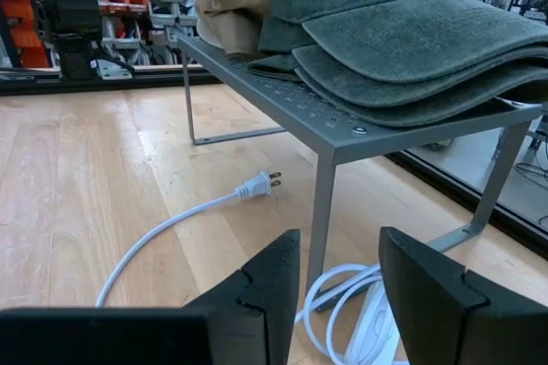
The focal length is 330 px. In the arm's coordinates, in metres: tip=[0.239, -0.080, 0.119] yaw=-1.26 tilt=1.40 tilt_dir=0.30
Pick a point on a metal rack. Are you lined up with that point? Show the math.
Metal rack: at (347, 140)
Spot straight below the gripper: below the picture
Error right in the picture ≈ 0.011 m
Error up in the picture ≈ 0.084 m
Picture right, in the arm's axes = (cos(yaw), sin(yaw)) = (cos(-1.26), sin(-1.26)) = (0.306, -0.952)
Picture up, in the arm's axes = (-sin(yaw), cos(yaw)) = (0.952, 0.306)
Move = error right × picture right + error up × picture up = 0.011 × (0.306, -0.952) + 0.084 × (0.952, 0.306) = (0.083, 0.015) m
Goal = tip + move = (0.239, -0.080) + (0.083, 0.015) = (0.322, -0.065) m
Distance to move = √(0.083² + 0.015²) = 0.084 m
Lined up (within 0.02 m)? 0.084 ≥ 0.02, so no
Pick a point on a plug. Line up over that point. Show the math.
Plug: at (257, 187)
Spot straight below the gripper: below the picture
Error right in the picture ≈ -0.057 m
Error up in the picture ≈ 0.220 m
Picture right, in the arm's axes = (cos(yaw), sin(yaw)) = (cos(-1.26), sin(-1.26)) = (0.306, -0.952)
Picture up, in the arm's axes = (-sin(yaw), cos(yaw)) = (0.952, 0.306)
Move = error right × picture right + error up × picture up = -0.057 × (0.306, -0.952) + 0.220 × (0.952, 0.306) = (0.192, 0.122) m
Goal = tip + move = (0.239, -0.080) + (0.192, 0.122) = (0.431, 0.042) m
Distance to move = √(0.192² + 0.122²) = 0.227 m
Lined up before the move (within 0.02 m)? 0.227 ≥ 0.02, so no
